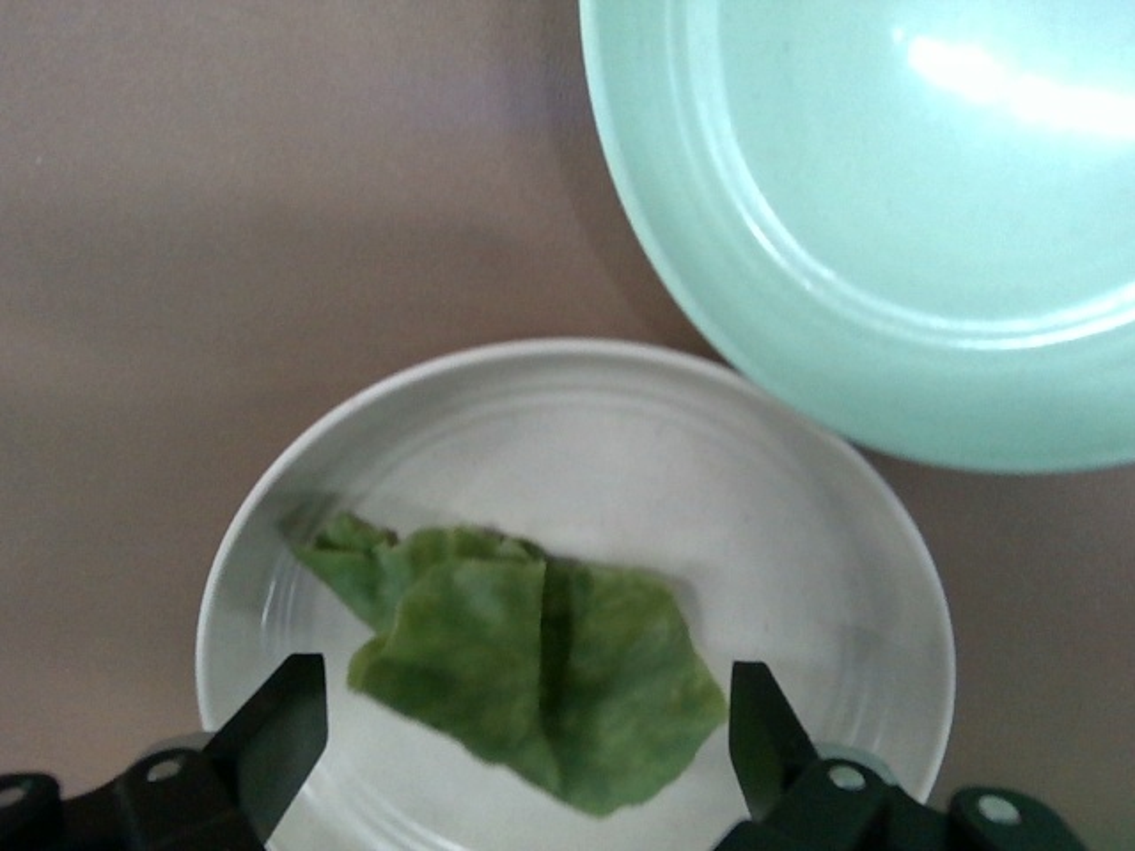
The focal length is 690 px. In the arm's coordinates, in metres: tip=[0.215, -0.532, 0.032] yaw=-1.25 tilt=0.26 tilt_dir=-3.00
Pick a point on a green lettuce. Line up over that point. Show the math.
Green lettuce: at (557, 665)
Going straight down, the gripper lands at: (529, 692)
Offset right in the picture ≈ 0.005 m
Offset up in the picture ≈ 0.000 m
Picture right, in the arm's axes = (cos(yaw), sin(yaw)) = (cos(-1.25), sin(-1.25)) = (0.315, -0.949)
Picture up, in the arm's axes = (-sin(yaw), cos(yaw)) = (0.949, 0.315)
Move = offset right × picture right + offset up × picture up = 0.005 × (0.315, -0.949) + 0.000 × (0.949, 0.315) = (0.002, -0.005) m
New position = tip + move = (0.215, -0.532) + (0.002, -0.005) = (0.217, -0.537) m
Distance to move = √(0.002² + (-0.005)²) = 0.005 m
Already lined up (within 0.02 m)? 0.005 < 0.02, so yes
